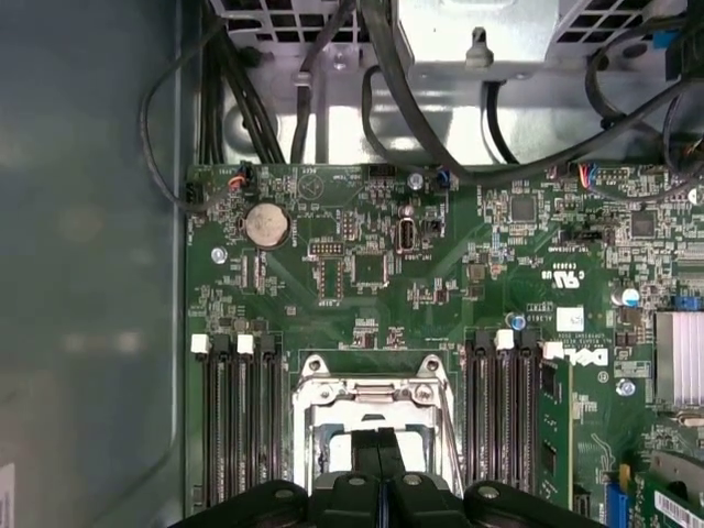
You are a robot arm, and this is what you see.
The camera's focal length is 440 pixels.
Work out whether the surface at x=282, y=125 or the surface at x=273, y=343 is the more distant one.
surface at x=282, y=125

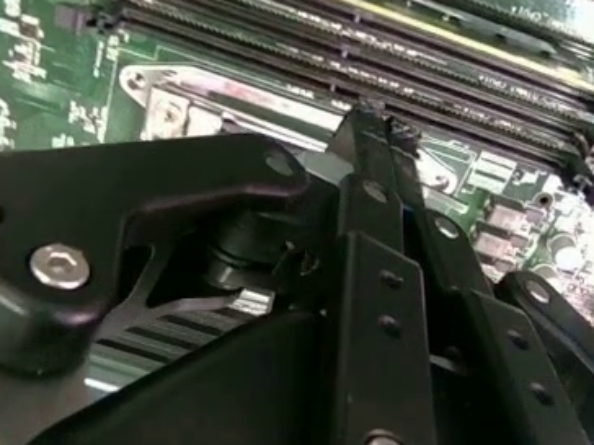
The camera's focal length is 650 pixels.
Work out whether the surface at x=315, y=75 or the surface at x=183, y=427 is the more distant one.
surface at x=315, y=75

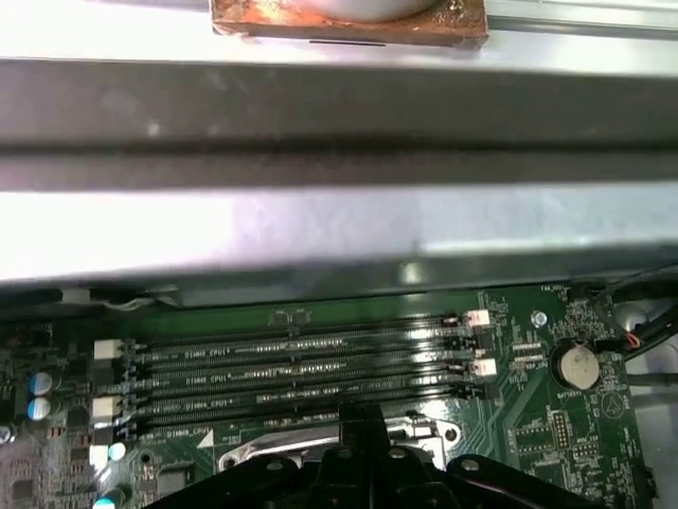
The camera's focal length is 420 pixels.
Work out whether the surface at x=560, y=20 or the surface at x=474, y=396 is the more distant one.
surface at x=560, y=20

